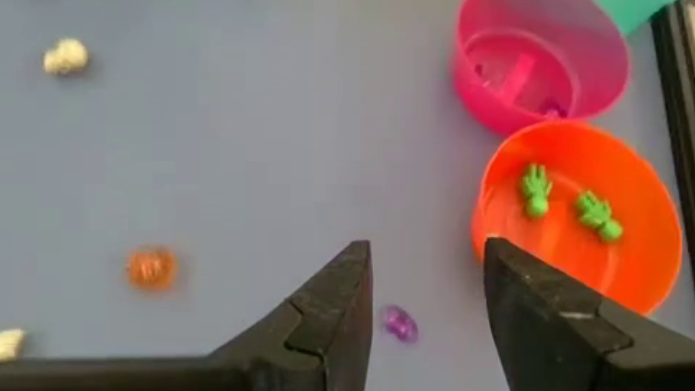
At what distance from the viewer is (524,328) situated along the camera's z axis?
0.261ft

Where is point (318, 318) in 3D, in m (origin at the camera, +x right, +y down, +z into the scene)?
(-0.004, 0.018, 0.070)

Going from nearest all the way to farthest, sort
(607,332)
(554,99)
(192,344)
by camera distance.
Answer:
1. (607,332)
2. (192,344)
3. (554,99)

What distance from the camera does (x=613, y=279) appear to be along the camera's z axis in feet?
0.903

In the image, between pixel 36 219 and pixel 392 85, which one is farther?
pixel 392 85

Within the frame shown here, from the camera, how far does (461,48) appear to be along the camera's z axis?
0.285m

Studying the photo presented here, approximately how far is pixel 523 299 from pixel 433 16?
31.2cm

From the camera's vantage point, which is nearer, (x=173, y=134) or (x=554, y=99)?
(x=173, y=134)

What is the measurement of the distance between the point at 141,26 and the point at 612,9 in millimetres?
333

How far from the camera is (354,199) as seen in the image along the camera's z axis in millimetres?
287

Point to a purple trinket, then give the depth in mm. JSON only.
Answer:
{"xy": [400, 322], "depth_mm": 260}

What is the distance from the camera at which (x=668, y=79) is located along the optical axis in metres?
0.341

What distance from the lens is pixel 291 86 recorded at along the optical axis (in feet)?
1.025

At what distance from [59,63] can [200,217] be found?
5.14 inches

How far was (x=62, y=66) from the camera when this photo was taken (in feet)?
0.966

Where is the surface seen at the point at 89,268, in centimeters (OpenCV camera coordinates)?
(-13.7, 3.9, 25.9)

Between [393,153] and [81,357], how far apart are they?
203mm

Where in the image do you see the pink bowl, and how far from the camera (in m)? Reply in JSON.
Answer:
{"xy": [564, 30], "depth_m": 0.332}

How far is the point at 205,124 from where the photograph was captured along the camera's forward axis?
0.296m

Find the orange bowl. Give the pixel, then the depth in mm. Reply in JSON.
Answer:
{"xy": [642, 276], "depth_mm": 257}
